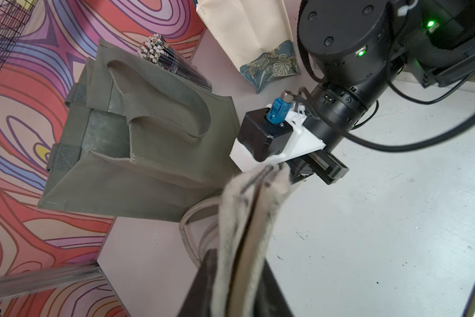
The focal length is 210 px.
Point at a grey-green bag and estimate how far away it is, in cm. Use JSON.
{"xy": [140, 160], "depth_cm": 26.8}
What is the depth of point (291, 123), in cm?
17.7
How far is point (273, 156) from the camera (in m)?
0.179
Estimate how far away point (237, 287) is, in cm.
6.9
